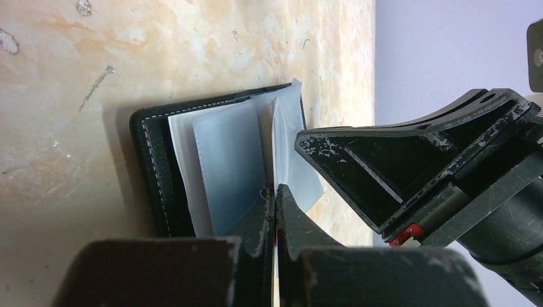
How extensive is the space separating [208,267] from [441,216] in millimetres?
151

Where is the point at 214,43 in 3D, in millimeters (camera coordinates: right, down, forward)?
(-31, -54, 136)

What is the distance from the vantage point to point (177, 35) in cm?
11.6

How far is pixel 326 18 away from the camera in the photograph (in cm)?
29.7

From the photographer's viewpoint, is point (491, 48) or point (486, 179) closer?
point (486, 179)

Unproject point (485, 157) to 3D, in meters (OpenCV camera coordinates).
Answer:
(0.108, 0.002, 0.141)

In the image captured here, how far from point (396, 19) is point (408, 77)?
0.459ft

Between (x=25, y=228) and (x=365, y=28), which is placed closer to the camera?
(x=25, y=228)

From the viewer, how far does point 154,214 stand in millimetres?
102

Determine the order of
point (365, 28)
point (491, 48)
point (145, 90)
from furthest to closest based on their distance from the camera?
point (491, 48) → point (365, 28) → point (145, 90)

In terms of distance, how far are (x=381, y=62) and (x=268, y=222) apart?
66.9cm

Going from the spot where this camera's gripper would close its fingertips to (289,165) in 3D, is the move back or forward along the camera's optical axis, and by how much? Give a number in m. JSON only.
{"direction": "forward", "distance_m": 0.044}

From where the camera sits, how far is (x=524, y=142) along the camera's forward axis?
130 millimetres

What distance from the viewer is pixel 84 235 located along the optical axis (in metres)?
0.084

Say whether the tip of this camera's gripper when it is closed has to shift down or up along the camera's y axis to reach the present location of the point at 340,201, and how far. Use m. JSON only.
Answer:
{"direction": "down", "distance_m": 0.042}

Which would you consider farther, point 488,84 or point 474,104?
point 488,84

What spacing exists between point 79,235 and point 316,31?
0.254m

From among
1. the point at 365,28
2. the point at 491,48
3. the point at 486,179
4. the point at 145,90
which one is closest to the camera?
the point at 145,90

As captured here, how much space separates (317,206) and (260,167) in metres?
0.138

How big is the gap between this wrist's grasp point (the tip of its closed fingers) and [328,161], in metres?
0.049

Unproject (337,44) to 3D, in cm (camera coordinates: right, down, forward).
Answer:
(7.4, -13.2, 33.3)

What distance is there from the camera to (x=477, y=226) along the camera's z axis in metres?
0.149

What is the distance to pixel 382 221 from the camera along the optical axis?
0.166m

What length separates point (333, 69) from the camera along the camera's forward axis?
320 millimetres

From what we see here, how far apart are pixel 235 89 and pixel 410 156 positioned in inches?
4.23

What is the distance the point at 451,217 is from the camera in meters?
0.142

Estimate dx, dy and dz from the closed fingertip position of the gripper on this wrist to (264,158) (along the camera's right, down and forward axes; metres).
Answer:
(-0.007, -0.016, 0.015)
